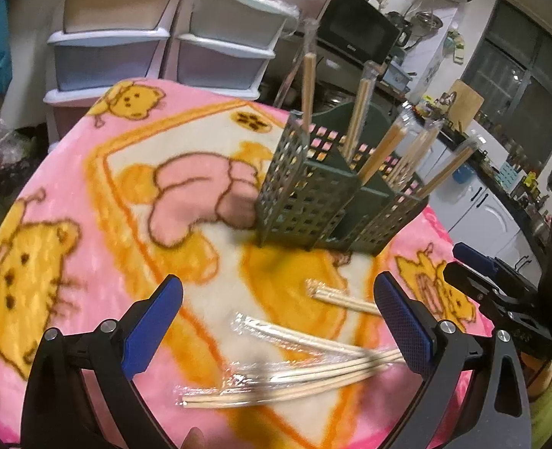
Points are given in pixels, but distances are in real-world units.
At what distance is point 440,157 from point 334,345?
1670mm

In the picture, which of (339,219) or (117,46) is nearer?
(339,219)

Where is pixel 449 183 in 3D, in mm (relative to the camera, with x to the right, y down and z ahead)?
(1217, -272, 1307)

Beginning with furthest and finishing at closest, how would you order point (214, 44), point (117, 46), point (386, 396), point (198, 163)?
point (214, 44) > point (117, 46) > point (198, 163) > point (386, 396)

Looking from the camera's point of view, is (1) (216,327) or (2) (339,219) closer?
(1) (216,327)

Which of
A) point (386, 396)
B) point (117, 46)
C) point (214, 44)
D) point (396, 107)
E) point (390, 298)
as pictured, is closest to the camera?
point (390, 298)

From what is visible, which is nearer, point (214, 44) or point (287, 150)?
point (287, 150)

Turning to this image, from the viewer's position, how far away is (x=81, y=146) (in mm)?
230

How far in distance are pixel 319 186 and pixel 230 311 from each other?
0.132 m

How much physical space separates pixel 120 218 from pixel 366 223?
0.262 metres

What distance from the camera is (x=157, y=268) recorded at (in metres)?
0.183

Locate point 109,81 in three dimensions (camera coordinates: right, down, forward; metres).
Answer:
(-0.443, -0.373, 0.421)

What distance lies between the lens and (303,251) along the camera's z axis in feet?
0.862

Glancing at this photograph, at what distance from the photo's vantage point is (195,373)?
0.456 feet

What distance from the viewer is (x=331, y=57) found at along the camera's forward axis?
70.9 centimetres

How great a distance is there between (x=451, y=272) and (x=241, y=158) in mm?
307

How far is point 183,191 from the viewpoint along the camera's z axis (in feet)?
0.834

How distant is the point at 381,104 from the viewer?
1.493 m

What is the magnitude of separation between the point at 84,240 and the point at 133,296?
0.075 metres

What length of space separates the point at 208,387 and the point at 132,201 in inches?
7.58

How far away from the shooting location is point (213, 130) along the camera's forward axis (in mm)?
371

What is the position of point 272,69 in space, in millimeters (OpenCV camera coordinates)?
(-19, -797, 1028)

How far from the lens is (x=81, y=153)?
0.222 m
